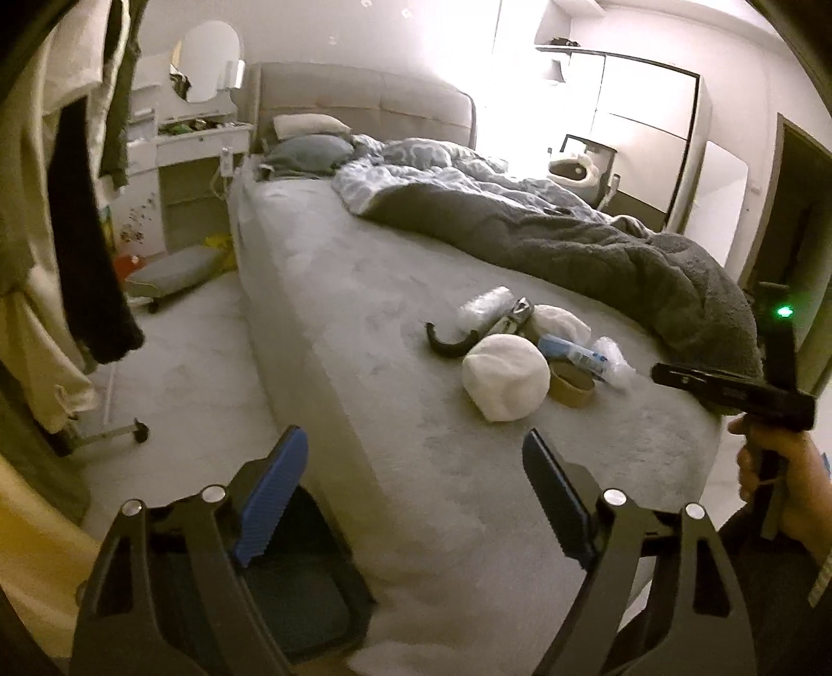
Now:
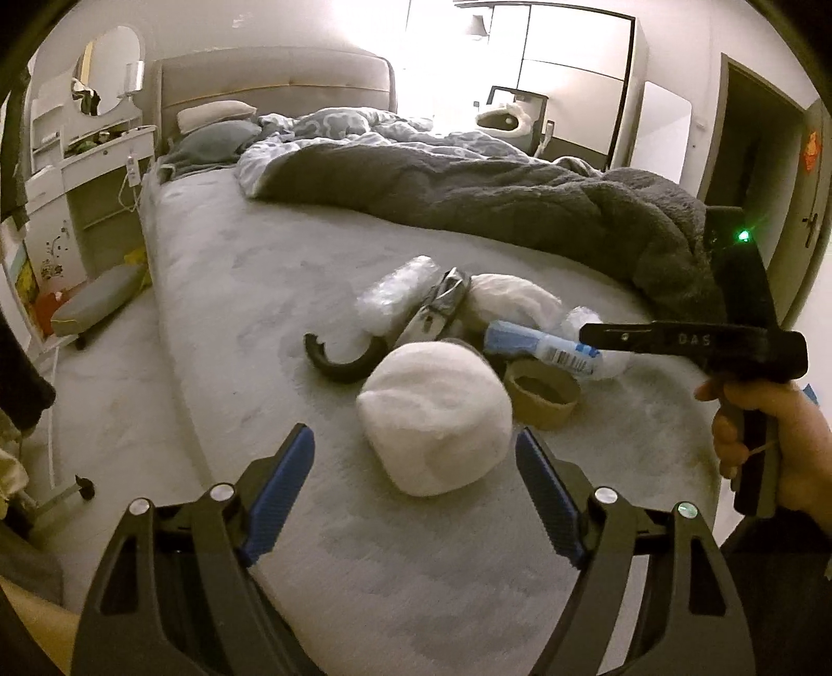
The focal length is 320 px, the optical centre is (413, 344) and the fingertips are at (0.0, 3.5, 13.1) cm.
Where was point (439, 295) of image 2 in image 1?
[514, 311]
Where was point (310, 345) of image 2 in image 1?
[429, 330]
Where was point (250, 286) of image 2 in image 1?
[370, 286]
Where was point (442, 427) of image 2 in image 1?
[514, 374]
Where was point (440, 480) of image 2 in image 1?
[507, 410]
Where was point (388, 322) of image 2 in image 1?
[479, 324]
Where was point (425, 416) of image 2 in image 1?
[505, 368]
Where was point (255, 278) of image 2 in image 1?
[372, 282]
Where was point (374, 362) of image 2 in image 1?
[470, 345]
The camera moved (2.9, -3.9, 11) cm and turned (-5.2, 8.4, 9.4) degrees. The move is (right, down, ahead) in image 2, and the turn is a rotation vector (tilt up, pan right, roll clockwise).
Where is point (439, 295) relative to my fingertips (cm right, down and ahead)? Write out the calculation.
Match in image 1: (514, 311)
Lens distortion: small
With the camera's turn undone = (514, 311) rotated by (5.2, -8.4, -9.4) degrees = (457, 271)
Parallax in y = 271 - 295 = -24 px
Pixels from centre = 271 - 344 = -73 px
Depth = (focal length × move down - pixels from centre × move ahead) / parallax = (320 × (-3.9) - (-73) × 11) / (-24) = (-1248 - (-803)) / (-24) = -445 / (-24) = 18.5 cm
Right of the camera = (x - centre x) × depth / focal length = (439 - 413) × 18.5 / 320 = 1.5 cm
Down from the camera = (y - centre y) × depth / focal length = (295 - 344) × 18.5 / 320 = -2.8 cm
From the fingertips = (right, down, depth) - fingertips = (1.5, -2.8, 18.5) - (0.0, 3.5, 13.1) = (1.5, -6.3, 5.4) cm
Between the fingers? no
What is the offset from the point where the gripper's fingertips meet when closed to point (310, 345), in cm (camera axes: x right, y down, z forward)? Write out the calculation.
Match in image 1: (429, 330)
Lens distortion: too large to triangulate
Estimated depth ≈ 18.7 cm
Right of the camera ≈ -6.2 cm
Down from the camera ≈ 0.1 cm
From the fingertips = (right, down, depth) - fingertips = (-6.2, 0.1, 18.7) - (0.0, 3.5, 13.1) = (-6.2, -3.4, 5.6) cm
Between the fingers? no
